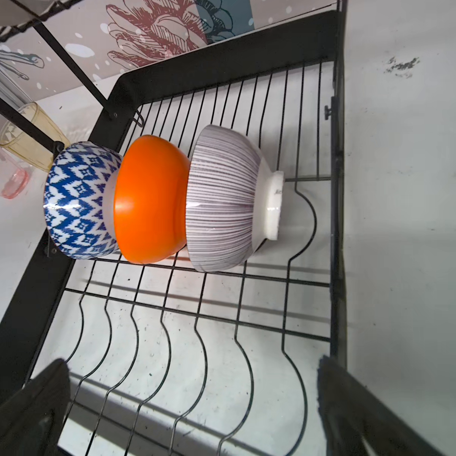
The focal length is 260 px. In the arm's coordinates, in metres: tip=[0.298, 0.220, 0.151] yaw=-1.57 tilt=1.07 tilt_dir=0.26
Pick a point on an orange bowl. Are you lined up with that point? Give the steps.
Orange bowl: at (149, 200)
Spot straight below the gripper: (264, 379)
Error right in the picture ≈ -0.049 m
Error up in the picture ≈ 0.109 m
Picture right, in the arm's axes = (cos(yaw), sin(yaw)) = (cos(-1.57), sin(-1.57)) = (0.001, -1.000)
Picture up, in the arm's axes = (-sin(yaw), cos(yaw)) = (1.000, 0.001)
Move = error right × picture right + error up × picture up = -0.049 × (0.001, -1.000) + 0.109 × (1.000, 0.001) = (0.109, 0.049) m
Goal = tip + move = (0.298, 0.220) + (0.109, 0.049) = (0.407, 0.269) m
Distance to move = √(0.109² + 0.049²) = 0.120 m
Lined up (within 0.02 m)? 0.120 ≥ 0.02, so no
